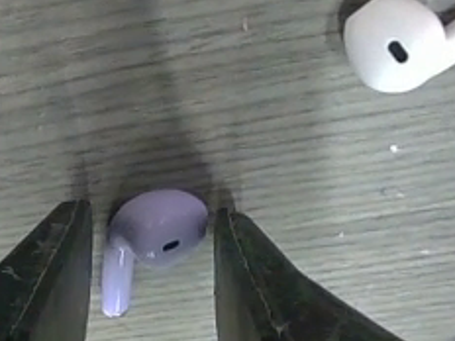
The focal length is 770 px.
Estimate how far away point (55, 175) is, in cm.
14.7
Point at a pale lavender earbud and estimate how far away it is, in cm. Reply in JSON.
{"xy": [155, 228], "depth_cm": 14.3}
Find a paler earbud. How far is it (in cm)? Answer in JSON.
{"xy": [401, 46], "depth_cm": 12.2}
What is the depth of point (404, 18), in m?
0.122
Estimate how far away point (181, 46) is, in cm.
13.4
